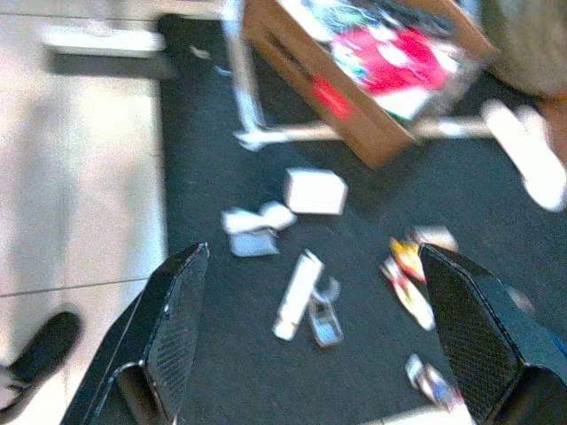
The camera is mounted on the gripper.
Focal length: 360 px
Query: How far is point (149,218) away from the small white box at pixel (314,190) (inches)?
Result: 13.2 in
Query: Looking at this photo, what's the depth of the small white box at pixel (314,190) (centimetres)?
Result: 73.2 cm
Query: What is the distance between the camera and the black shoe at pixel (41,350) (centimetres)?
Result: 63.3 cm
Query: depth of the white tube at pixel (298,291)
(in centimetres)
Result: 71.6 cm
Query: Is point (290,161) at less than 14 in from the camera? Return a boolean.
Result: False
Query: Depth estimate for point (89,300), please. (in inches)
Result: 26.4 in
